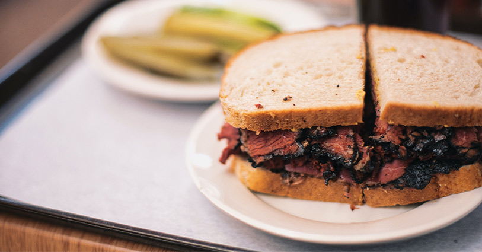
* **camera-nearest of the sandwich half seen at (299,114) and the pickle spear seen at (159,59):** The sandwich half
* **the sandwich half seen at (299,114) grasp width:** 66 mm
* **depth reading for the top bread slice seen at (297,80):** 286 mm
